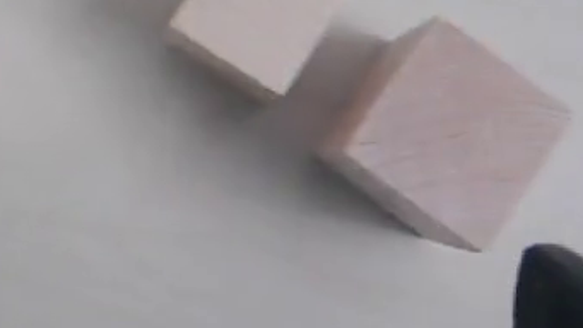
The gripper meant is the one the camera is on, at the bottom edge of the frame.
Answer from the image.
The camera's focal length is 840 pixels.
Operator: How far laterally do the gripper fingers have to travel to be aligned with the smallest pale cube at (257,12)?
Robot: Right: 1.2 centimetres
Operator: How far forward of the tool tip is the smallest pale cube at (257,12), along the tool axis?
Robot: 14.2 centimetres
